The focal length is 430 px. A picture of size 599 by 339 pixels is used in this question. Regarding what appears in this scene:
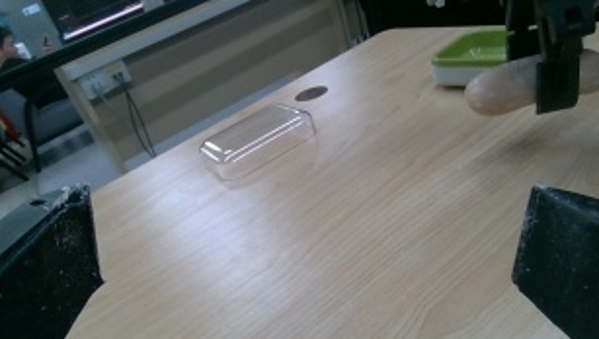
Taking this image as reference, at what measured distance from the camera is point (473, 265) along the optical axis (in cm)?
27.9

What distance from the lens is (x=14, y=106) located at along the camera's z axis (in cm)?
257.8

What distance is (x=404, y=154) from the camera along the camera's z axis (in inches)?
16.41

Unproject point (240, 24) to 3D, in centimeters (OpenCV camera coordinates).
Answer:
(-22.4, -54.6, 161.1)

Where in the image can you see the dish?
(475, 53)

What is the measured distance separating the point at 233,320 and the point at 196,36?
4.659ft

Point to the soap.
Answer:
(533,76)

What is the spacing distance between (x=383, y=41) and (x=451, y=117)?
334 mm

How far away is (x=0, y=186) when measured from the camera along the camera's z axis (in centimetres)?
282.9

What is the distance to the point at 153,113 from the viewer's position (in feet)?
5.11

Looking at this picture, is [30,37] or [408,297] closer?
[408,297]

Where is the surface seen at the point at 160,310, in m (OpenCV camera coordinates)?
(-0.112, 0.114, 0.327)

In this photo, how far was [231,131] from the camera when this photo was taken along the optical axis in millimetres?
576

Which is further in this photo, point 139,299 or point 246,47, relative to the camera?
point 246,47

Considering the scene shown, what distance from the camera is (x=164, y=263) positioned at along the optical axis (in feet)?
1.25

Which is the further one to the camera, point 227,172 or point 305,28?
point 305,28

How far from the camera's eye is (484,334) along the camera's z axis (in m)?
0.24

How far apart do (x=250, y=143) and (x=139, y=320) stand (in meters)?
0.26

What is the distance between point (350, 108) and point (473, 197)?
9.77 inches
